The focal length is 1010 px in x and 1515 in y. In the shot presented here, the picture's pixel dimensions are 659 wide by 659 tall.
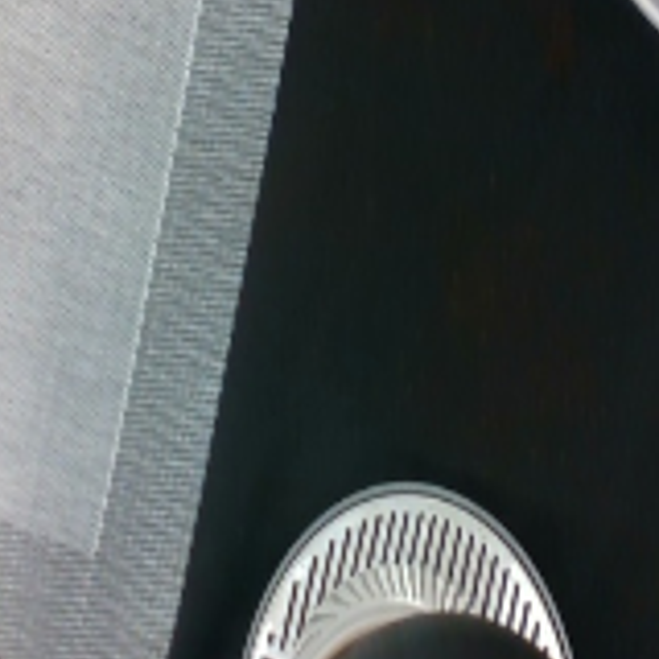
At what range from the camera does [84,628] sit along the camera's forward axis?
1.539 feet

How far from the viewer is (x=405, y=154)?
18.67 inches

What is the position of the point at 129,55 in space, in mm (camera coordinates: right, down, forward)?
(-95, -87, 482)

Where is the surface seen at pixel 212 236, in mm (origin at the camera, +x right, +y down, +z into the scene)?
(-55, -29, 476)

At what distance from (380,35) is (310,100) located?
39 mm

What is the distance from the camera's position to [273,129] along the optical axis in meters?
0.477

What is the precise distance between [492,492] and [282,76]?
163mm

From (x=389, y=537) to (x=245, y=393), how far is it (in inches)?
3.26

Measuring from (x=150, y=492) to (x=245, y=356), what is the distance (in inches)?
2.38

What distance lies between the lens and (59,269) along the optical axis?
479 mm

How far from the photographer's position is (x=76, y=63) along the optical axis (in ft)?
1.582

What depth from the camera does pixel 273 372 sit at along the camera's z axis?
1.548ft

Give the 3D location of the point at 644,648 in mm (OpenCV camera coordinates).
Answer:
(142, 96, 460)

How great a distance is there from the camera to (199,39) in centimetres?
48.1

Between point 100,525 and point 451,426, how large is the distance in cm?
16.5

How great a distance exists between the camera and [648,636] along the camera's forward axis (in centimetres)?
46.0

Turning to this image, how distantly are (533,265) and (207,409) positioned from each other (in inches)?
6.23

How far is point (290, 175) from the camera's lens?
476 millimetres
